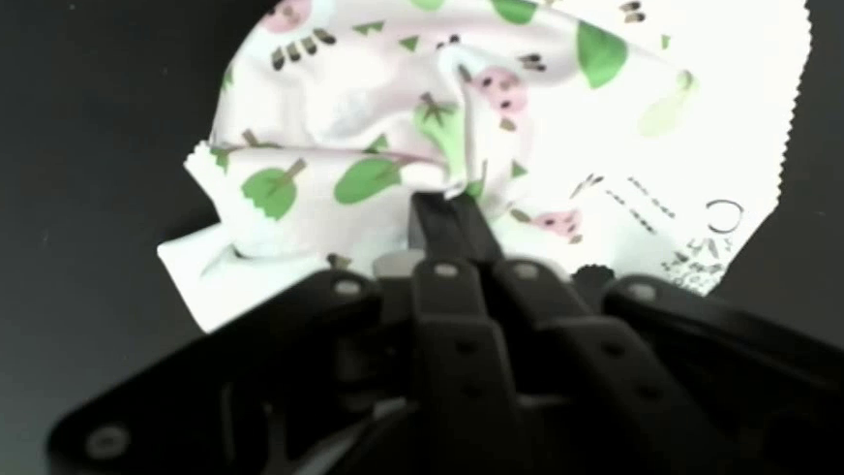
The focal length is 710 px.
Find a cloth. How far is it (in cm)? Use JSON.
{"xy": [531, 53], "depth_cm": 17.6}
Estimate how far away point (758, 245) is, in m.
0.22
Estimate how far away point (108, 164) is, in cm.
21.6
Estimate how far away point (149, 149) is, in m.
0.21
